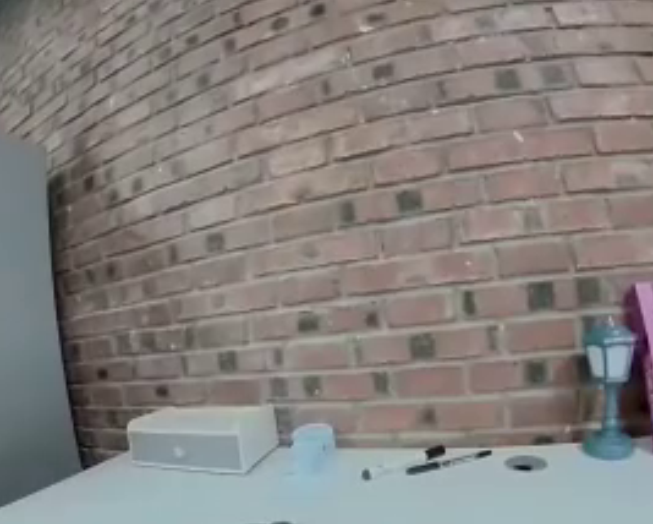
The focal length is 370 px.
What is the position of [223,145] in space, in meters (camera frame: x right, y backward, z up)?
(-0.194, -0.713, 0.233)

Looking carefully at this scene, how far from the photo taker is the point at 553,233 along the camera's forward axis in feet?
1.799

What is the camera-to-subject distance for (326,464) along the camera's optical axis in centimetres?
51.2

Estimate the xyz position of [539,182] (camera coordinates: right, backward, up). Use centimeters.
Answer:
(33.0, -56.2, 13.3)

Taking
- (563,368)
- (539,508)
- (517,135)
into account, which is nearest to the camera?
(539,508)

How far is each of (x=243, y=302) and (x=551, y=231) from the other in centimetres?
52.8

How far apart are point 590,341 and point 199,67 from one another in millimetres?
862

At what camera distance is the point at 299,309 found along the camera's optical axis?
637mm

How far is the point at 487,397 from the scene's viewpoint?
542 mm

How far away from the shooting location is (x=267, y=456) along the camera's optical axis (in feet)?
1.823

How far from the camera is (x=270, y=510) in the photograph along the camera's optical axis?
0.380 metres

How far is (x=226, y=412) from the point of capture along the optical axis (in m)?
0.617

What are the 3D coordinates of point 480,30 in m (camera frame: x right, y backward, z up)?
(0.270, -0.609, 0.406)

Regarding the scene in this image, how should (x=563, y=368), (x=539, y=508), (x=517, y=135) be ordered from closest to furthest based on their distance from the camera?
(x=539, y=508) → (x=563, y=368) → (x=517, y=135)

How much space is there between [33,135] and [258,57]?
745 mm

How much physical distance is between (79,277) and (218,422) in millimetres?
550

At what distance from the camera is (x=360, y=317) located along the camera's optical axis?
0.610 metres

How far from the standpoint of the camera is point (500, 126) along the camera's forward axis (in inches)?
23.06

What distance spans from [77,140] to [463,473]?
110.9cm

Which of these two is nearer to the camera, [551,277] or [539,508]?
[539,508]

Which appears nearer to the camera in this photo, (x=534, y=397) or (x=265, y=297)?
(x=534, y=397)

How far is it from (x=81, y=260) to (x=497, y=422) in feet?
3.118
